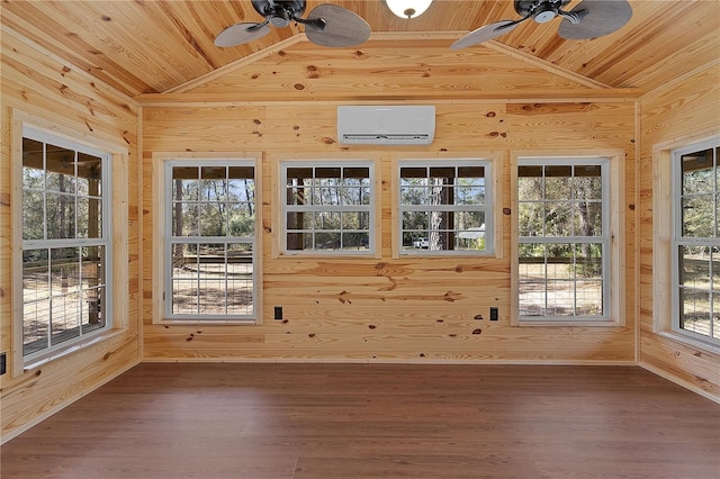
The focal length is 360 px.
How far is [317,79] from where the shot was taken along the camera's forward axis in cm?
332

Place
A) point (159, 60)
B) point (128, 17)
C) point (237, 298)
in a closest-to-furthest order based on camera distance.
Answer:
point (128, 17) < point (159, 60) < point (237, 298)

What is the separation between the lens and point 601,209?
3.41 metres

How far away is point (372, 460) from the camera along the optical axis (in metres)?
1.94

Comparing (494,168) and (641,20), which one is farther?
(494,168)

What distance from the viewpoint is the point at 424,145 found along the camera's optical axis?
131 inches

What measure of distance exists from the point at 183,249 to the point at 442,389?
266 cm

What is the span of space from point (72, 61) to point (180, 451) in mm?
2767

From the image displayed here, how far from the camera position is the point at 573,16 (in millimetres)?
1857

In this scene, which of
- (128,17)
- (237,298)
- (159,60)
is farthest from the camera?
(237,298)

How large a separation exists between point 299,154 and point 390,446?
2.48 meters

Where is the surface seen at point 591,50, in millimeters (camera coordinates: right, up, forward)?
(1845, 1512, 2885)

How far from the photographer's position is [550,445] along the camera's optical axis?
2064 millimetres

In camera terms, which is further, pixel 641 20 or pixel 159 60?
pixel 159 60

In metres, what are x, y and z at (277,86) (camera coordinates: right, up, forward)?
(-0.76, 1.42, 3.34)

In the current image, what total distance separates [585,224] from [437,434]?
2.46m

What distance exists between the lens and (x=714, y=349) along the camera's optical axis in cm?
267

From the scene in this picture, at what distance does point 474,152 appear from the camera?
10.9 ft

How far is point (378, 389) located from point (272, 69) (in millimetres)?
2940

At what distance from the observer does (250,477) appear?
1.82 metres

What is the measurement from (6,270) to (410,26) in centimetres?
345

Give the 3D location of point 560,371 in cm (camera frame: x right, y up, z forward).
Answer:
(175, -115, 315)
